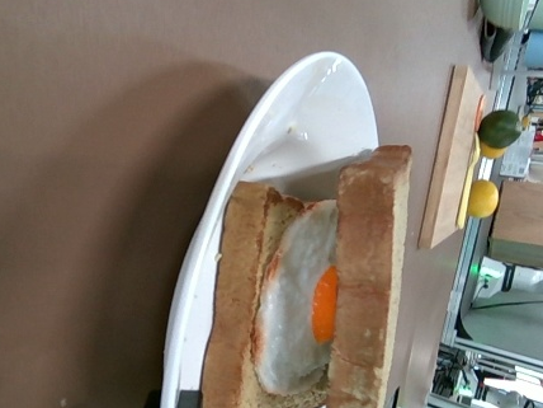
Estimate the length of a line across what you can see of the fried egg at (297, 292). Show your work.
Actual span ≈ 7.4 cm
Edges: (286, 395), (307, 204)
Apparent span = √((307 - 286)² + (395 - 204)²) = 192 px
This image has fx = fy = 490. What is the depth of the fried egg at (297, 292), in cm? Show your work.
Distance from the camera = focal length × actual span / apparent span = 490 × 7.4 / 192 = 18.9 cm
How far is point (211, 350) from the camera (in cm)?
17.8
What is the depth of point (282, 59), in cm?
21.0
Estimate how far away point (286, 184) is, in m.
0.199
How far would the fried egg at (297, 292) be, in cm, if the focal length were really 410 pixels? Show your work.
Distance from the camera = focal length × actual span / apparent span = 410 × 7.4 / 192 = 15.8 cm
